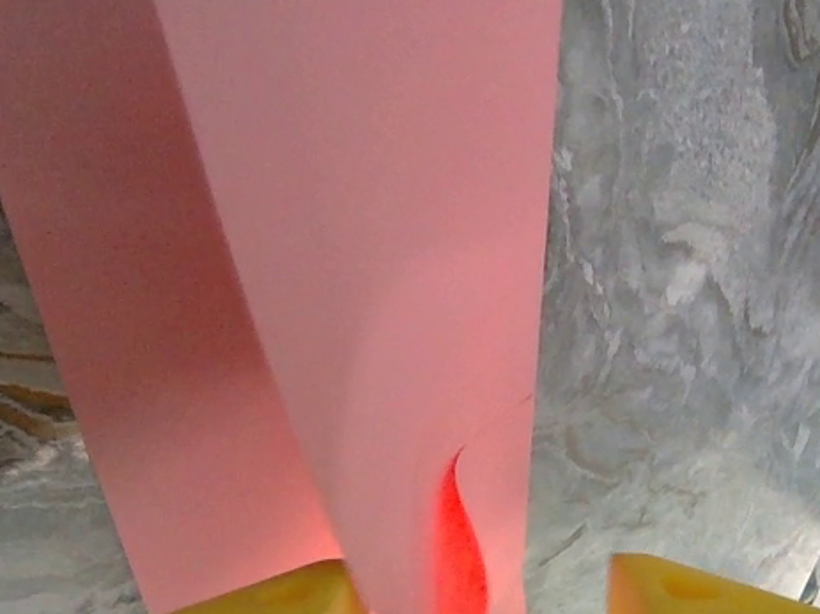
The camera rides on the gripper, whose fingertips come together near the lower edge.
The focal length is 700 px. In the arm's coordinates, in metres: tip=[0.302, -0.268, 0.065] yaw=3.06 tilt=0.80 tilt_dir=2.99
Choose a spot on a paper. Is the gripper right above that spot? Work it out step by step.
Paper: pixel (270, 144)
Where the gripper would land: (290, 441)
Gap right in the image ≈ 0.004 m
Gap up in the image ≈ 0.051 m
Image right, in the arm's axes = (cos(yaw), sin(yaw)) = (cos(3.06), sin(3.06)) = (-0.997, 0.082)
Image up, in the arm's axes = (-sin(yaw), cos(yaw)) = (-0.082, -0.997)
Move = gap right * image right + gap up * image up = 0.004 * (-0.997, 0.082) + 0.051 * (-0.082, -0.997) = (-0.008, -0.051) m
New position = tip + move = (0.302, -0.268) + (-0.008, -0.051) = (0.294, -0.319) m
Distance to move = sqrt((-0.008)^2 + (-0.051)^2) = 0.052 m
Lined up (within 0.02 m)? 0.052 >= 0.02, so no
